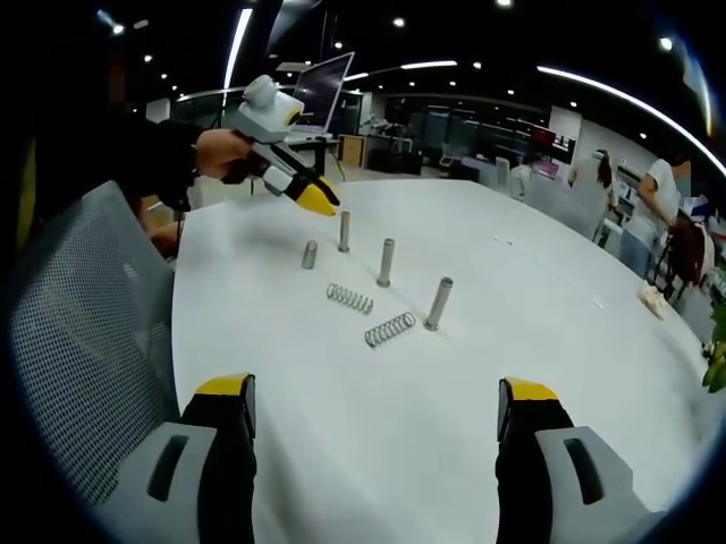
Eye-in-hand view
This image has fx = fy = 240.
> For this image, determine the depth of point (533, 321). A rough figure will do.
It's roughly 26 centimeters from the lens.
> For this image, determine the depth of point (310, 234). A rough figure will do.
It's roughly 39 centimeters from the lens.
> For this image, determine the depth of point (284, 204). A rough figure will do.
It's roughly 50 centimeters from the lens.
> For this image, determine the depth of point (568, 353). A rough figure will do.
It's roughly 21 centimeters from the lens.
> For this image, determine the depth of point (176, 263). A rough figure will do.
It's roughly 28 centimeters from the lens.
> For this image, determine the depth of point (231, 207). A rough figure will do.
It's roughly 47 centimeters from the lens.
